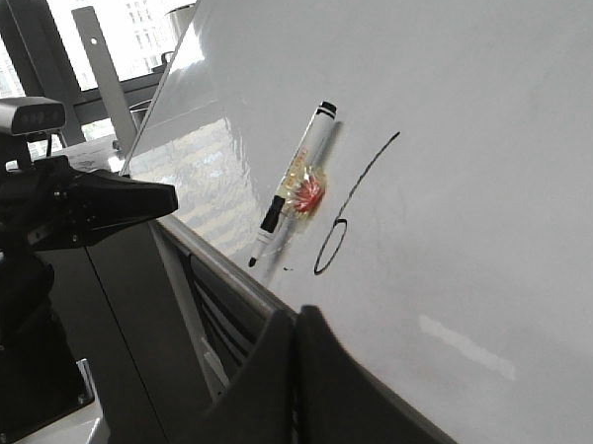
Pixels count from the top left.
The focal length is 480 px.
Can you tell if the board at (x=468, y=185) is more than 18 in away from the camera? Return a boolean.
False
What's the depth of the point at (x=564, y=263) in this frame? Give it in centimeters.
Around 20.5 cm.
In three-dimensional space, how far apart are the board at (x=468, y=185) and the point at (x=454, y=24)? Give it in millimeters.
Around 118 mm.
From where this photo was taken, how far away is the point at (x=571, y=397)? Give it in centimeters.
Around 18.7 cm.
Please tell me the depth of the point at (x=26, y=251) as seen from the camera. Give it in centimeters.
Around 35.9 cm.
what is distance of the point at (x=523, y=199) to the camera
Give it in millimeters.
Around 231 mm.
